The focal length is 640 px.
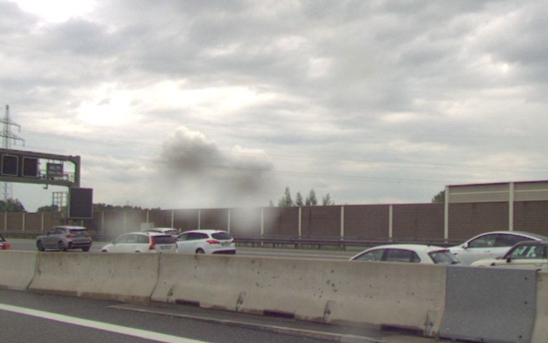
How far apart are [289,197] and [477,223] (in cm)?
3819

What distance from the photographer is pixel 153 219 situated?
194 ft

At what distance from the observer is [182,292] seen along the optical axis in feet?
33.4

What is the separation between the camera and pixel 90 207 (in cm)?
6510

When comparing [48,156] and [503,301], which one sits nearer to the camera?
[503,301]

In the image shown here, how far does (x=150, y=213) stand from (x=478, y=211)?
3346cm

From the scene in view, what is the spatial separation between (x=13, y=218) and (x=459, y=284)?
77.9m

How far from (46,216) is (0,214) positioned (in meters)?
10.1

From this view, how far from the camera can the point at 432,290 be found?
23.9 feet

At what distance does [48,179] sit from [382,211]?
37.1 meters

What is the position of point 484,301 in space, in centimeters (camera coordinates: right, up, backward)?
(232, -139, -685)

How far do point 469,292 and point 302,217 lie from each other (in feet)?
126

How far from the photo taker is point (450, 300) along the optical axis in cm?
710

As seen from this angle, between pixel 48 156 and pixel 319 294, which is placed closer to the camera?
pixel 319 294

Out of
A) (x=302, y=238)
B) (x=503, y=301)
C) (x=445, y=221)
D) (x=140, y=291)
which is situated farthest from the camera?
(x=302, y=238)

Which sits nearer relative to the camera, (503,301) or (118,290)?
(503,301)

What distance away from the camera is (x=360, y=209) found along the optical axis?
136 feet

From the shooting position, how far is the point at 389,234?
130 ft

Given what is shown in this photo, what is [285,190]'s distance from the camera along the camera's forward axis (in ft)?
238

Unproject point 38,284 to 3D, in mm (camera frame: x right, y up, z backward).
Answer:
(-4806, -2254, -13081)

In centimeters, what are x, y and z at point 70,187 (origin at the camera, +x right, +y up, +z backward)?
(-2025, -162, -6425)

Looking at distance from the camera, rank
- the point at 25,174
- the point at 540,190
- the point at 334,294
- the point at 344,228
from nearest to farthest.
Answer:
the point at 334,294, the point at 540,190, the point at 344,228, the point at 25,174

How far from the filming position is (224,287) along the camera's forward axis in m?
9.68
